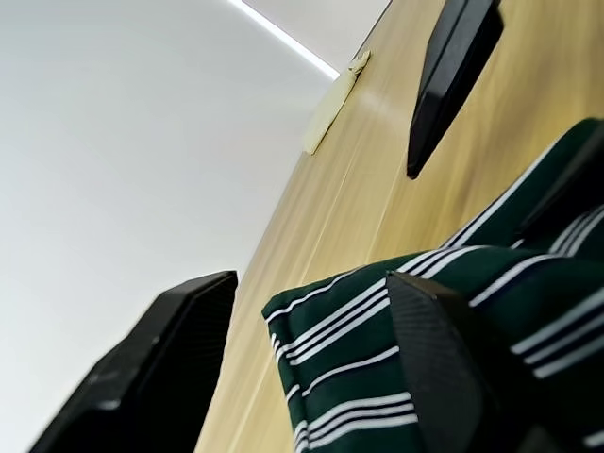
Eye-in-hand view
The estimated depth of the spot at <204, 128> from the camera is 67.0 cm.
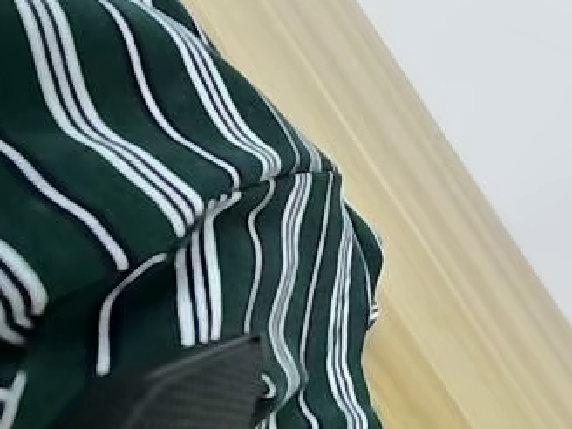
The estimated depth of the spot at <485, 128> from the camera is 65.1 cm.
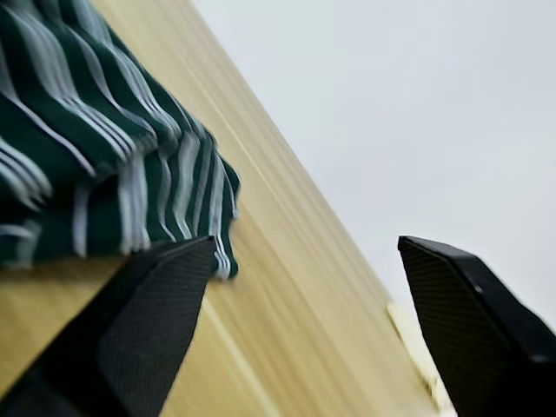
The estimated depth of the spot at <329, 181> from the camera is 67.4 cm.
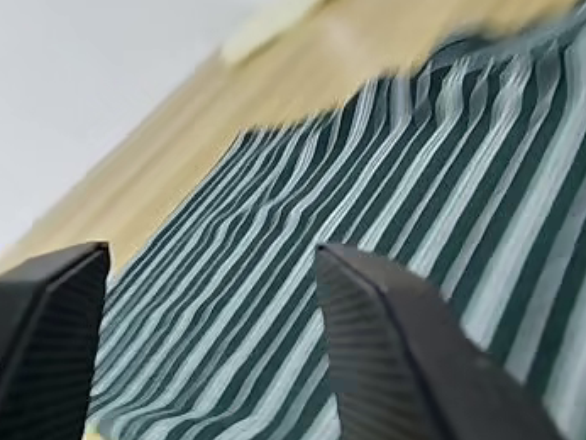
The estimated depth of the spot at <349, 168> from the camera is 31.3 cm.
